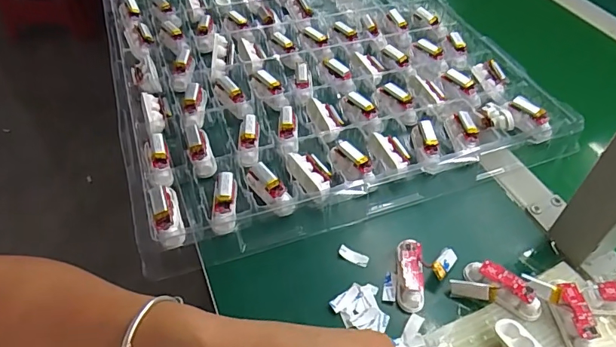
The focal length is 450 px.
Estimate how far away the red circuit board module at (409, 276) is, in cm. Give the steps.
Edges: (410, 238), (409, 313)
Real span ~ 6.2 cm
Apparent span = sqrt((410 - 409)**2 + (313 - 238)**2) = 75 px
Distance from the camera = focal length * real span / apparent span = 450 * 6.2 / 75 = 37.2 cm
